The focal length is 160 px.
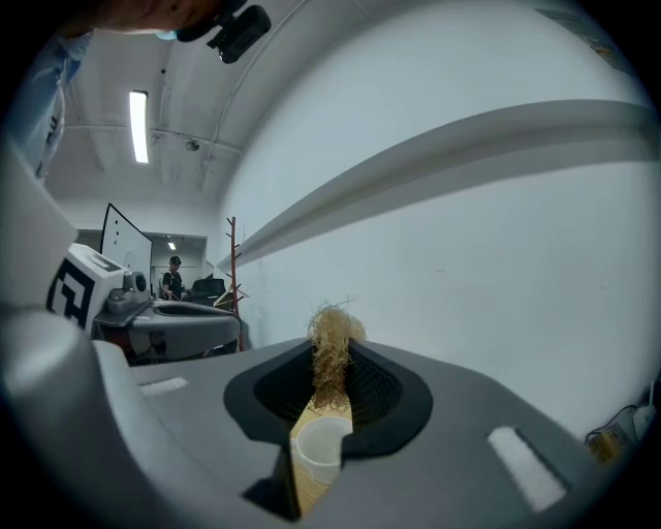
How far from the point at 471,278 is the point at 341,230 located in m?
0.574

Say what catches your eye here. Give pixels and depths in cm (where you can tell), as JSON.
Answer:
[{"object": "scrubber", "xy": [334, 351], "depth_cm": 8.5}, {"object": "cup", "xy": [318, 446]}]

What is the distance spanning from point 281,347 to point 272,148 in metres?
1.446

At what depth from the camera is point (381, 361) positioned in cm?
7.0

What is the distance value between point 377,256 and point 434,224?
24.8 centimetres

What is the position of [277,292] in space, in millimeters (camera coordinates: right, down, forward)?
(-450, 251, 1189)

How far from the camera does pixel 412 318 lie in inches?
20.38

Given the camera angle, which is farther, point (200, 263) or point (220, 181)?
point (200, 263)

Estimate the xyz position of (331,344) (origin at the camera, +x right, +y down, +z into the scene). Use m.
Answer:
(-0.002, 0.049, 0.086)

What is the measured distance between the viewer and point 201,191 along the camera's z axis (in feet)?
8.670

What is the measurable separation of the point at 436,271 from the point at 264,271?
1.321 meters

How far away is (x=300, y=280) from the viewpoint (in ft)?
3.219

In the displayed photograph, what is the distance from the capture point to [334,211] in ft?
2.586

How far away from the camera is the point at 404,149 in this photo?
1.379 ft

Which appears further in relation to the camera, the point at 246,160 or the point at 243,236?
the point at 246,160

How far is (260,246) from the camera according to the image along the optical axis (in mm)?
1421

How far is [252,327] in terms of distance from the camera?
1.642 meters

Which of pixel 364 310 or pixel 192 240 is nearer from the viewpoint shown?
pixel 364 310
